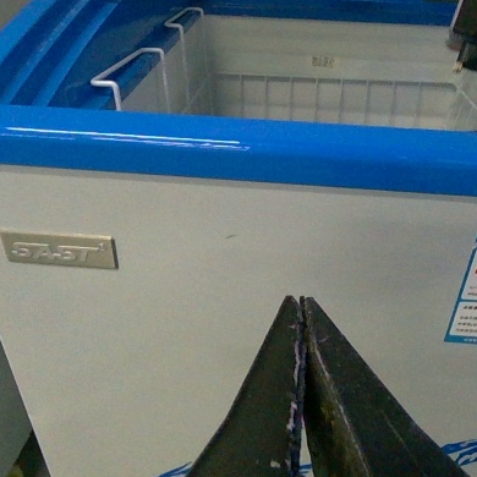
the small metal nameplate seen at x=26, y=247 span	6.7 cm.
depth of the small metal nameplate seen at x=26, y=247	28.6 cm.
